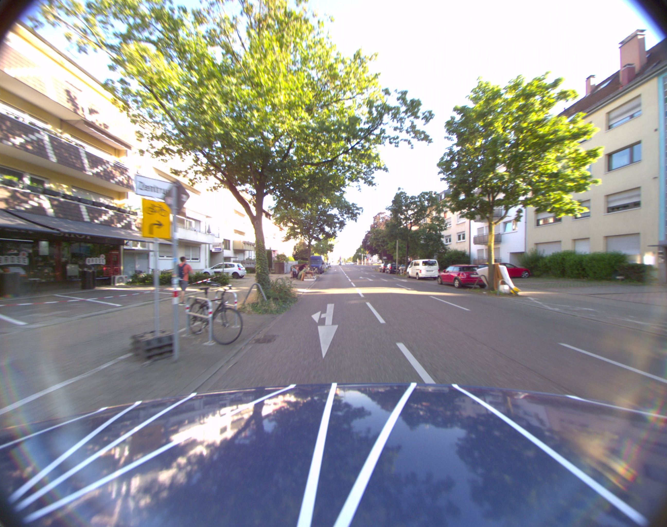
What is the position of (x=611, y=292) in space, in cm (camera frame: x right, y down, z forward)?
(1378, 130, 1167)

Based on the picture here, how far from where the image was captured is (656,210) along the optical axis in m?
13.2

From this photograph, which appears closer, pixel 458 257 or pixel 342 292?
pixel 342 292

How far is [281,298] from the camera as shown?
8.51 m

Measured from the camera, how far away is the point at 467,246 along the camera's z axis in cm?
3289

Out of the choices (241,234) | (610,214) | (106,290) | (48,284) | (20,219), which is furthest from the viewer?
(241,234)

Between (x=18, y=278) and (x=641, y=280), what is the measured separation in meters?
30.6

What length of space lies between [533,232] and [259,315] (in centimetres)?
2546

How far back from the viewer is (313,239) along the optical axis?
2363 centimetres

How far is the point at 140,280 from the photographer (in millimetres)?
15208

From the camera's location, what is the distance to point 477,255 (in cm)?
3051

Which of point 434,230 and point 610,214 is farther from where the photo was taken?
point 434,230

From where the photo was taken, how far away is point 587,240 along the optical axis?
1707 centimetres

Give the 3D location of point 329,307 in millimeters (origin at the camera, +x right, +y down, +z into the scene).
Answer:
(-183, 1524, 8564)

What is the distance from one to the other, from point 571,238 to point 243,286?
2467 centimetres

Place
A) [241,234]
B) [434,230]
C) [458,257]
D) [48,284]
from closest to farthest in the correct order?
[48,284] < [434,230] < [458,257] < [241,234]

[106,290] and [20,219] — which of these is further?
[106,290]

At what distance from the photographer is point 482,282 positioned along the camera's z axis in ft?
44.4

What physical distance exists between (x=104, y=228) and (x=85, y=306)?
619 cm

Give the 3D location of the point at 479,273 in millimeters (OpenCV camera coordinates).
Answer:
(8053, 395, 13061)

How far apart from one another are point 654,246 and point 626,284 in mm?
2360

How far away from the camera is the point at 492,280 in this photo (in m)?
11.9

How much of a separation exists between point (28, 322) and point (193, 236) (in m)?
15.5
